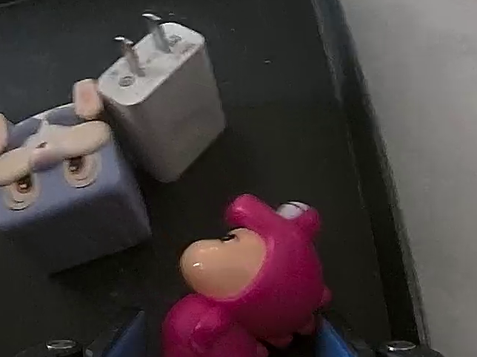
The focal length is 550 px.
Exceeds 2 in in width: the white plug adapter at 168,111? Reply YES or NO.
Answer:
NO
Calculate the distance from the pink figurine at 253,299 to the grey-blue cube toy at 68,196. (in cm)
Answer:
6.7 cm
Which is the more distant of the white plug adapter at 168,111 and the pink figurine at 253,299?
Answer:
the white plug adapter
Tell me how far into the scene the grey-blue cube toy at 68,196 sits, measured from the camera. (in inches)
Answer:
6.2 in
